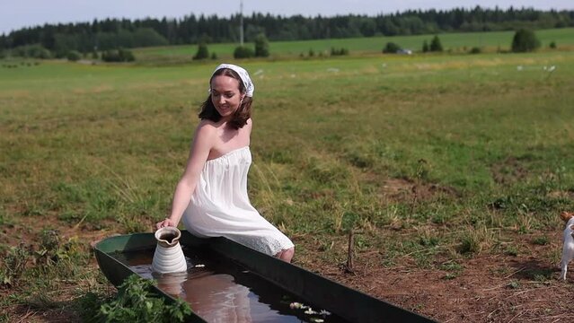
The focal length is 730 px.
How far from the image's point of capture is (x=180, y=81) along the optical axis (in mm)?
40938

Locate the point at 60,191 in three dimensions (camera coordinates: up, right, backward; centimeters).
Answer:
(-38, -286, -919)

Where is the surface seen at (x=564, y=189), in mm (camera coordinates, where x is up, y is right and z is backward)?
(-315, 3085, -8086)

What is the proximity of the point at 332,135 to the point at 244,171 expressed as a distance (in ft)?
29.6

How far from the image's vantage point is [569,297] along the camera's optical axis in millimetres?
4699

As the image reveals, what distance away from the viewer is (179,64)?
75.6 meters

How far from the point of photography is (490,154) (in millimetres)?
11289

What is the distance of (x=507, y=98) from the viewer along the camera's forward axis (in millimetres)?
19703

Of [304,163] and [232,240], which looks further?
[304,163]

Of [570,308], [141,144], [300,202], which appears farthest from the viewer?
[141,144]

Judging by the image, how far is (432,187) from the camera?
907cm

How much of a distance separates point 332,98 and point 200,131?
17.1 metres

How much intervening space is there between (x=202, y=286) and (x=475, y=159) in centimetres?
717

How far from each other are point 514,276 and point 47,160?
8476 millimetres

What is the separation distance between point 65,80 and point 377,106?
35.0m

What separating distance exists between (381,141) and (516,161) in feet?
8.82

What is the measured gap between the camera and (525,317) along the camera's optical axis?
14.5 feet

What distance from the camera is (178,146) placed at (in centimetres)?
1301

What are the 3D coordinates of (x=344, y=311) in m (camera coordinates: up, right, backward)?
(-0.82, 0.31, -3.98)

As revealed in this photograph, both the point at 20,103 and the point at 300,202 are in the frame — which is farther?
the point at 20,103

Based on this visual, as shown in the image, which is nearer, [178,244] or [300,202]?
[178,244]

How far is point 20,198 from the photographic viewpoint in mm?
8883

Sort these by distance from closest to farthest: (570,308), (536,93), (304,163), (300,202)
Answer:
(570,308) < (300,202) < (304,163) < (536,93)
